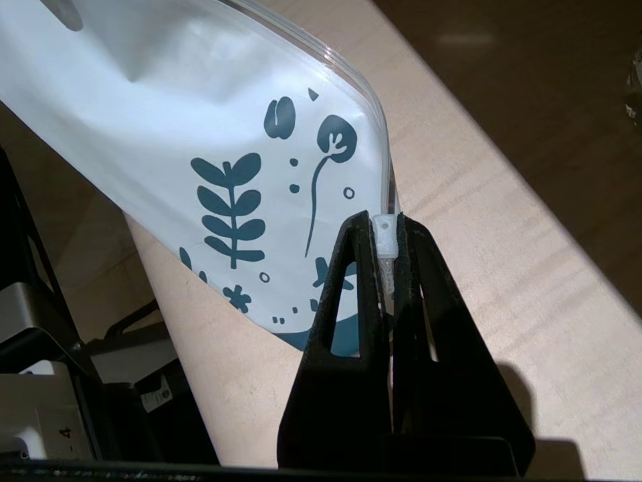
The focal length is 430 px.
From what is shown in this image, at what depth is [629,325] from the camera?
18.2 cm

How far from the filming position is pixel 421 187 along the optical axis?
22.5cm

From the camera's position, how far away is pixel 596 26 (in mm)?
233

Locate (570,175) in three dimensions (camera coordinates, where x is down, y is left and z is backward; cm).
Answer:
(-3.3, -12.5, -20.9)

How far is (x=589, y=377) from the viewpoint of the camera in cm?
17.9

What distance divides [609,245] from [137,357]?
778 mm

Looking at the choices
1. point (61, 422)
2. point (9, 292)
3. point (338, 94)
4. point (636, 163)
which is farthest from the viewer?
point (9, 292)

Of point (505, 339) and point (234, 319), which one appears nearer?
point (505, 339)

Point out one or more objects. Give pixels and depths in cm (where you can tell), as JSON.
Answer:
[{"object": "bag", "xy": [170, 126], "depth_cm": 15.6}, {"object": "small clear zip slider", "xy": [386, 235]}]

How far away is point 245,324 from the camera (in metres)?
0.23

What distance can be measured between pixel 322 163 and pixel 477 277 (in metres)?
0.11

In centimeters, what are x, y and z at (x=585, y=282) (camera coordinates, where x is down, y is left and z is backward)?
(1.9, -12.2, -19.2)

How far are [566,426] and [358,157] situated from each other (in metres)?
0.15

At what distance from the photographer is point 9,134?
57.27 inches

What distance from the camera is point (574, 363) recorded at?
0.18m

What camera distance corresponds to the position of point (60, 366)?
1.366 feet

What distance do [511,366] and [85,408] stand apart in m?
0.39

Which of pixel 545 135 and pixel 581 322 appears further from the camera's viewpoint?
pixel 545 135
